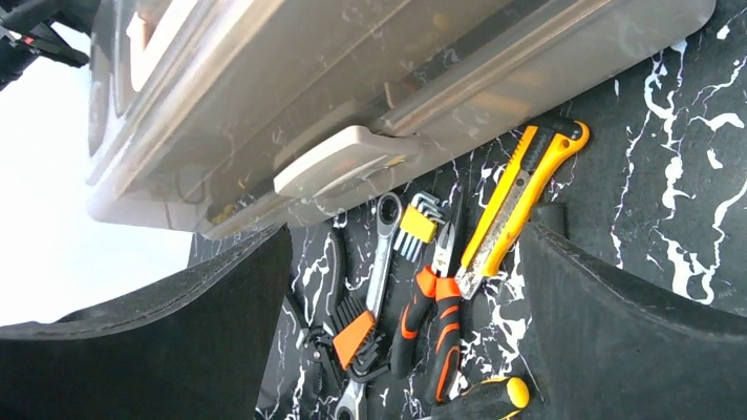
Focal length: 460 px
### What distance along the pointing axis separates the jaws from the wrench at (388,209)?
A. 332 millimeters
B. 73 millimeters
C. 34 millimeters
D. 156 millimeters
D

